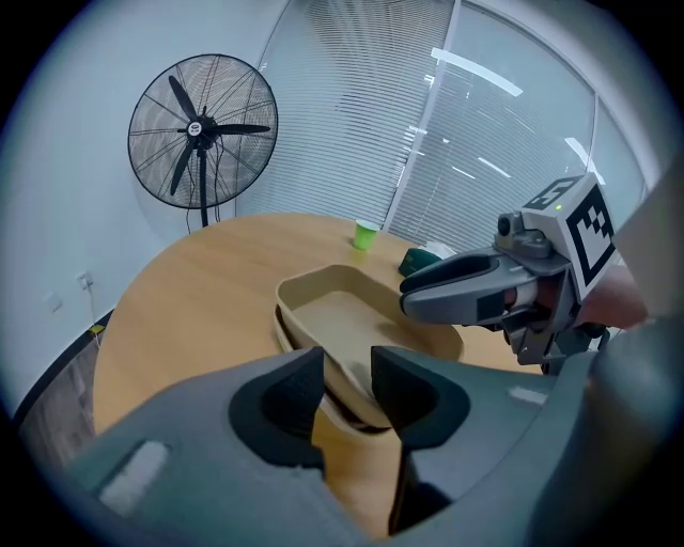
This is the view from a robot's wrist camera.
distance from camera to the containers seen at (353,311) (centimeters) = 16.4
